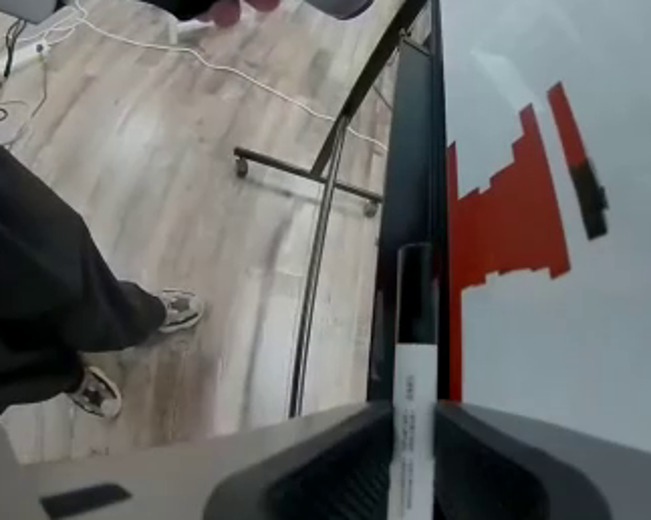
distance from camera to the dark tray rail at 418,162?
8.6 in.

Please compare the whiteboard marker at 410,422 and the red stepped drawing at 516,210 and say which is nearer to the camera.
The whiteboard marker.

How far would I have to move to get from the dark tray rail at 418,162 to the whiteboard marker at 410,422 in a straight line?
7.2 in.

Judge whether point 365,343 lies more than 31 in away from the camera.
Yes.

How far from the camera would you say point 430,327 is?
4.3 in.

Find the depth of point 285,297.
39.4 in.

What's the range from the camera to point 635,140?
2.9 in.

